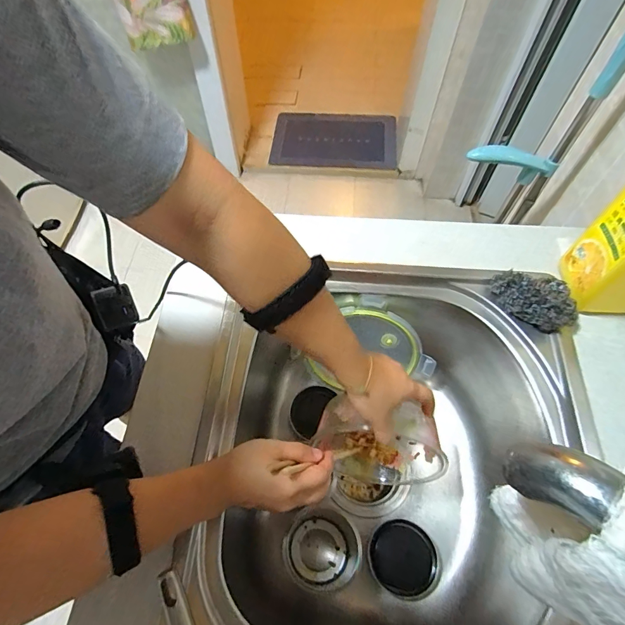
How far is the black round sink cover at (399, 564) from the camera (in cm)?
51.6
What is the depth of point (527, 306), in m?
0.442
